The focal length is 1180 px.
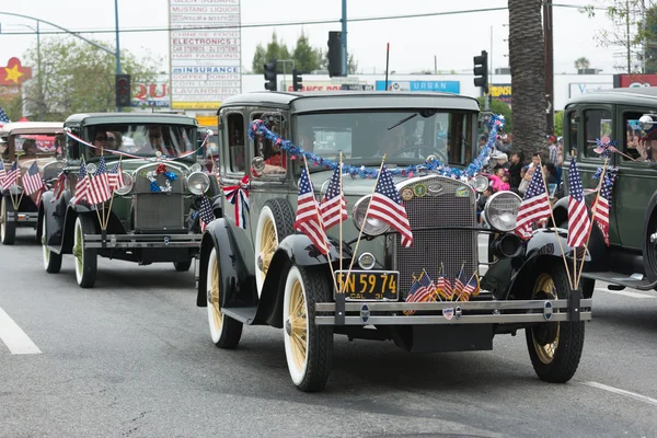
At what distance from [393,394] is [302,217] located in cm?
129

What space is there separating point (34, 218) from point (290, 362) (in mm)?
14064

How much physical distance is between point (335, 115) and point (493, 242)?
150 cm

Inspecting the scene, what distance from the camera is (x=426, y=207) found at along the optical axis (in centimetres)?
775

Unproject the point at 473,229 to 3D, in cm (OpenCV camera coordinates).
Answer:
(95, 7, 777)

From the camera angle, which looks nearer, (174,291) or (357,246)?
(357,246)

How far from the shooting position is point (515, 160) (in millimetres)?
21312

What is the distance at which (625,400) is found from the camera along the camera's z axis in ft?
24.7

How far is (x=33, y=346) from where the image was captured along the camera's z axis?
976 cm

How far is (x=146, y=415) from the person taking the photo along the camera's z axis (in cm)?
708

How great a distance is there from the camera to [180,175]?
48.0 feet

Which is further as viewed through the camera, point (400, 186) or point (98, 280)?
point (98, 280)

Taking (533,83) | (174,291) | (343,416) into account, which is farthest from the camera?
(533,83)

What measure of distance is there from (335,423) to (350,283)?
0.97m

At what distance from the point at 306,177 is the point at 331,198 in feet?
0.74

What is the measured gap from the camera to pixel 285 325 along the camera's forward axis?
815 cm

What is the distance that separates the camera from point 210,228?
32.2 ft

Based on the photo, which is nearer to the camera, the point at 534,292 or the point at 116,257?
the point at 534,292

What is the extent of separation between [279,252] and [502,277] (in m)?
1.53

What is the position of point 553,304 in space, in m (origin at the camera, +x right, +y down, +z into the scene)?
(1.44, 0.55, 7.59)

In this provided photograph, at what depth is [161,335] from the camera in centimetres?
1047

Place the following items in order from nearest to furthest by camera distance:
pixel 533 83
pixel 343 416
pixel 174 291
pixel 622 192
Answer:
pixel 343 416, pixel 622 192, pixel 174 291, pixel 533 83

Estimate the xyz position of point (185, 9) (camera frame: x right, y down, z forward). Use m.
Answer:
(-7.43, -10.90, 61.41)
